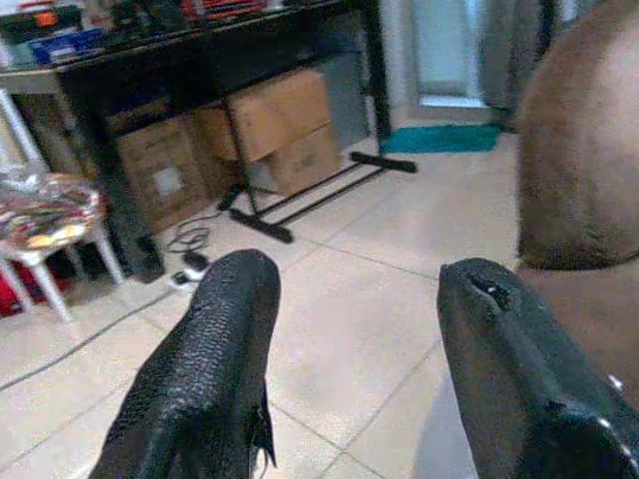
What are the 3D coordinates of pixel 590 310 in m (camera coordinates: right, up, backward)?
(0.320, -0.083, -0.566)

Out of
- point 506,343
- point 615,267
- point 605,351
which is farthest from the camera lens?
point 615,267

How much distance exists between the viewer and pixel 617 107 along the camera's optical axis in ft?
1.918

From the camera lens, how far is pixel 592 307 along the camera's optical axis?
1.860 ft

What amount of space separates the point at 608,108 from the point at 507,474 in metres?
0.639

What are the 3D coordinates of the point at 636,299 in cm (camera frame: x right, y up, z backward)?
(36.7, -7.0, -55.6)

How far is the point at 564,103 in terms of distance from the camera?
0.590 m

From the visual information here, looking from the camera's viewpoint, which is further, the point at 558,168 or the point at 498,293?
the point at 558,168

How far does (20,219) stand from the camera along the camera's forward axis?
1.300 metres

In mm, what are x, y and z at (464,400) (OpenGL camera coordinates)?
(25, -27, -82)

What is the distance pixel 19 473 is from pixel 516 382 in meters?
1.203

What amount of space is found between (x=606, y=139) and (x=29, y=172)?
1.366 metres

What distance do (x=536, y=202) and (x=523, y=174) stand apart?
40 mm

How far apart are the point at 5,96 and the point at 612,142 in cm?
163.5

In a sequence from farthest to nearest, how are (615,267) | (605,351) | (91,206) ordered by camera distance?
(91,206) > (615,267) > (605,351)

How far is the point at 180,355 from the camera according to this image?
0.064 metres

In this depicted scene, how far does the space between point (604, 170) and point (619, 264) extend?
0.446 feet

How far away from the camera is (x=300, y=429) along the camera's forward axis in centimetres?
95.3

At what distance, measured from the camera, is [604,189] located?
583 millimetres

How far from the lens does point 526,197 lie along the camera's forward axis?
62.1 centimetres

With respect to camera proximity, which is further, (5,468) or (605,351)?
(5,468)

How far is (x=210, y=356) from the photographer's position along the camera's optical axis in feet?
0.208
